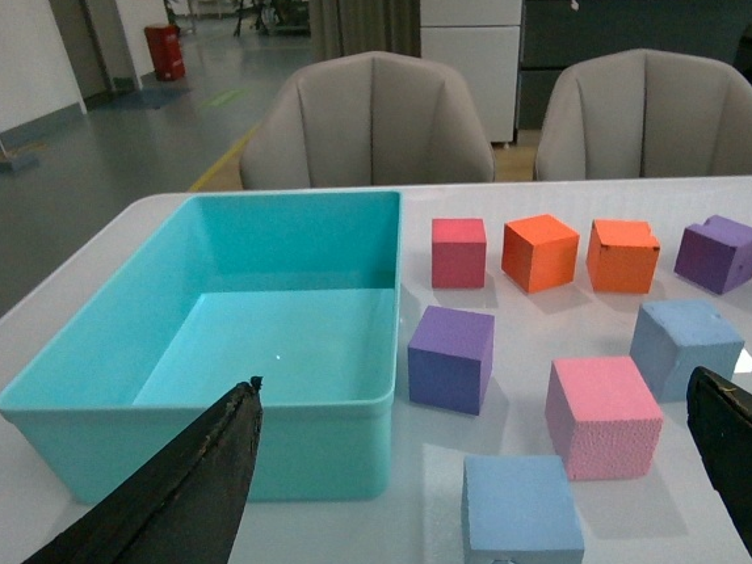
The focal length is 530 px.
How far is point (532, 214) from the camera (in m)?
0.768
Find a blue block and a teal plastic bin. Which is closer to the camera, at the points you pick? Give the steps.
Blue block: at (521, 523), depth ≈ 28.1 cm
Teal plastic bin: at (276, 287), depth ≈ 60.3 cm
Compare the depths: 28.1 < 60.3
Closer: blue block
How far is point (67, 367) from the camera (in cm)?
36.7
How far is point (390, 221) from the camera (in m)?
0.591
